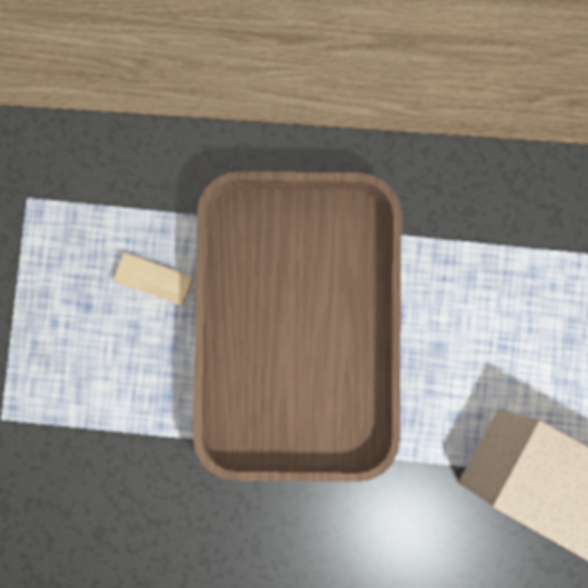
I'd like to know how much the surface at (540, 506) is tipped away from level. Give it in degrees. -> 0
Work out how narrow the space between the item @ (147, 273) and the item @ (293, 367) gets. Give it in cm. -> 0.6
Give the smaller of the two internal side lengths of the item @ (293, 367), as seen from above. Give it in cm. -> 16.5
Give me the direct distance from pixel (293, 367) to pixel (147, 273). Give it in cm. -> 16.0
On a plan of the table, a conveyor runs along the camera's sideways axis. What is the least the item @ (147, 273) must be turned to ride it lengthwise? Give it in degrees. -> 19
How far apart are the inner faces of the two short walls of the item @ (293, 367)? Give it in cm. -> 25.5
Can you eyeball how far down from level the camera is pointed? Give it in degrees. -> 84
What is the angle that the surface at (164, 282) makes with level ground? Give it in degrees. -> 0
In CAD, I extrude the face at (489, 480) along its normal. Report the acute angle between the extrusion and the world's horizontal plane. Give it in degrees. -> 0
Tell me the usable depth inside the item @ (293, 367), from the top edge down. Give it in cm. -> 3.2
